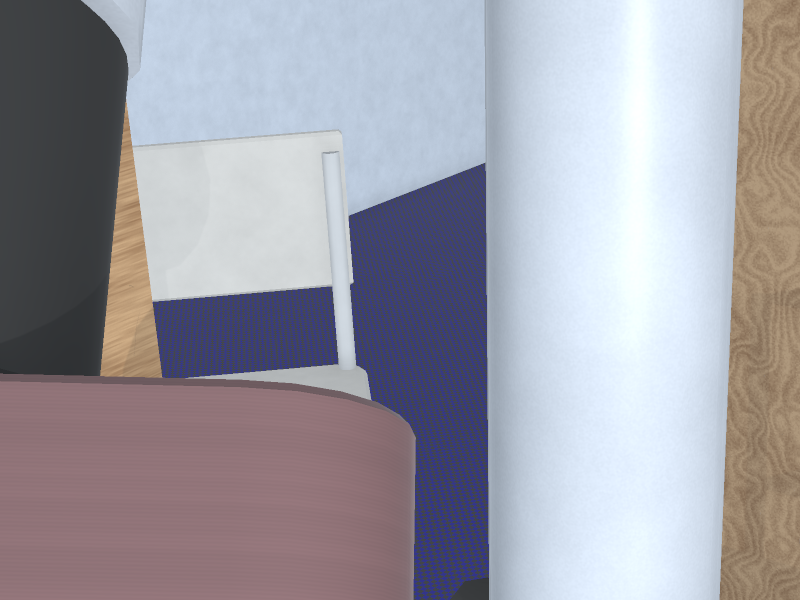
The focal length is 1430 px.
how far is point x=476, y=250 from point x=70, y=426 in real life
Give it in inches. Number only.
=> 163.3
What's the z-distance of point x=598, y=157 from the camera (inches)? Number only.
=> 12.7
Tell me which of point x=194, y=346 and point x=70, y=426 sits nearer to the lens.
=> point x=70, y=426
Report the point-to-point distance between point x=762, y=545 and point x=677, y=189. Give it in inches. Number only.
=> 55.7
